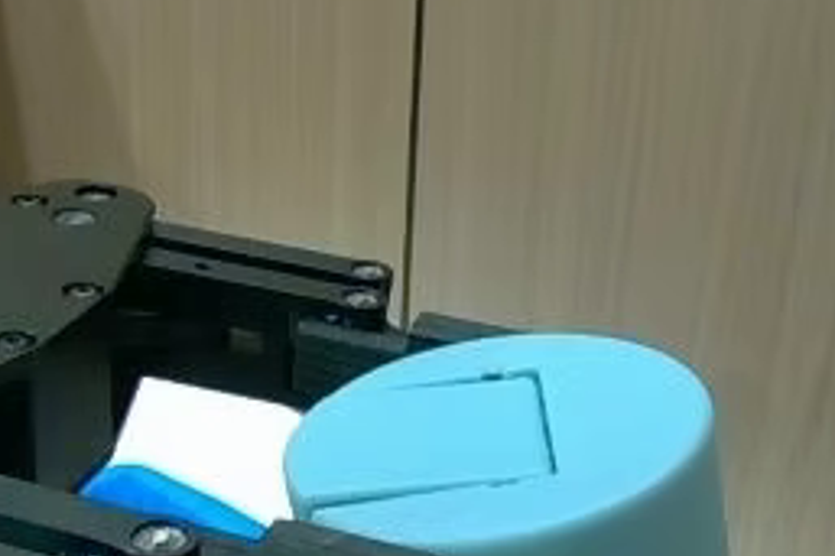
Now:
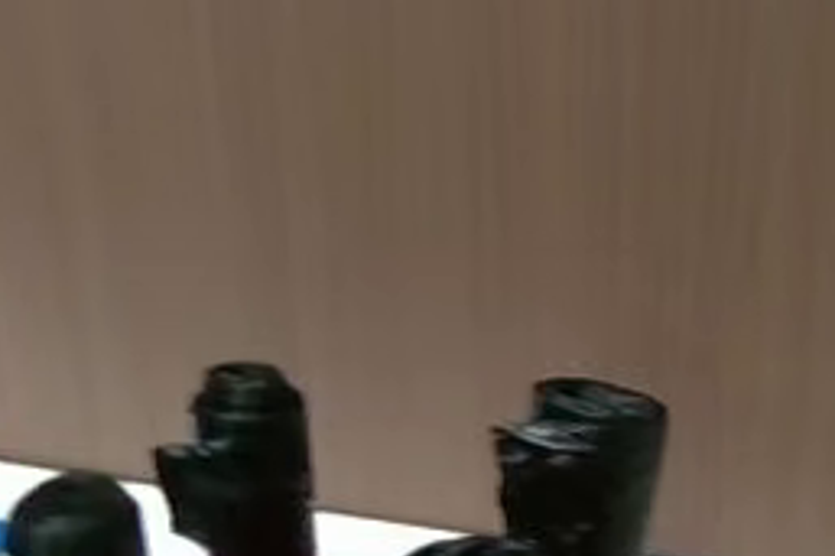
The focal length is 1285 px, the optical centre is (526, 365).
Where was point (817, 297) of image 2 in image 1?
out of view
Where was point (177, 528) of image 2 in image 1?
out of view
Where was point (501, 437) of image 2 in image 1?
out of view
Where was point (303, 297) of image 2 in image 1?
[775, 419]
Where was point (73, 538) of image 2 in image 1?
out of view
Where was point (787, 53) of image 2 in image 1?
out of view
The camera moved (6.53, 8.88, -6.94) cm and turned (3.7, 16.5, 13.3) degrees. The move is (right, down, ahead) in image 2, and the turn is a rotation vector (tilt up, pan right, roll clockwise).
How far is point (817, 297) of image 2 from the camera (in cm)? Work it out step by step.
Match in image 1: out of view, so can't triangulate
Depth ≈ 56.6 cm
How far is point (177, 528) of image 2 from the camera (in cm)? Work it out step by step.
Match in image 1: out of view, so can't triangulate
Depth ≈ 44.0 cm
